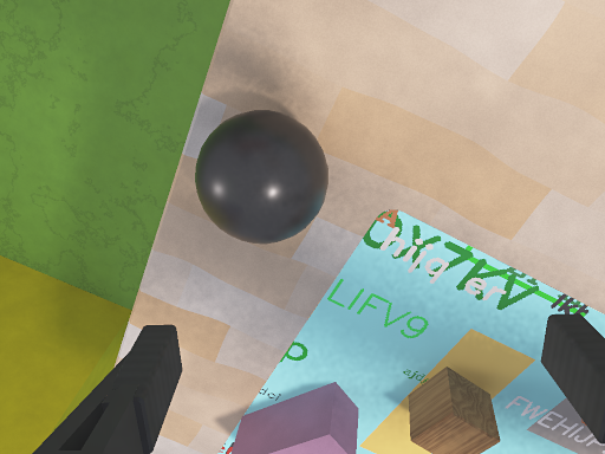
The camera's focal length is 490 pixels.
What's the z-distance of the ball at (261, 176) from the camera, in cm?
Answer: Its depth is about 21.6 cm.
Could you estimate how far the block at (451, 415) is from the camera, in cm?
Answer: Depth: 30.8 cm.
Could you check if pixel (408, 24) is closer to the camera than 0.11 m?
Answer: no
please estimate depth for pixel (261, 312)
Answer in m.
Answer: 0.341 m, roughly.
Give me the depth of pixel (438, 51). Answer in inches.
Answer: 9.4 in.
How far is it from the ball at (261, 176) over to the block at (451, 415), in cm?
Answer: About 20.0 cm.
